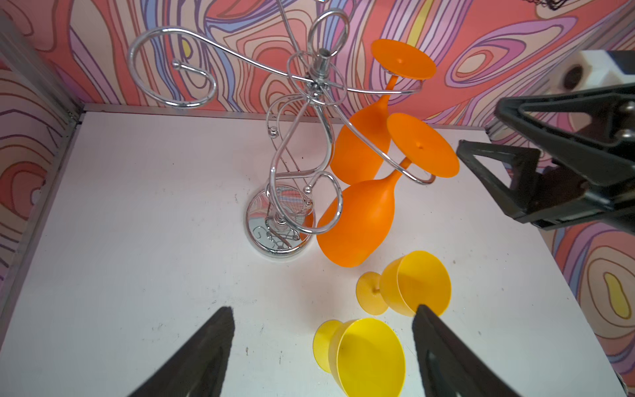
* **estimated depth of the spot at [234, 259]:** 421mm
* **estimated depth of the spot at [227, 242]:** 431mm
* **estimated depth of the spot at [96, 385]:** 314mm
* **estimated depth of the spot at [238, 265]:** 419mm
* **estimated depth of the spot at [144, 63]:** 457mm
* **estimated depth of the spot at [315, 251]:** 461mm
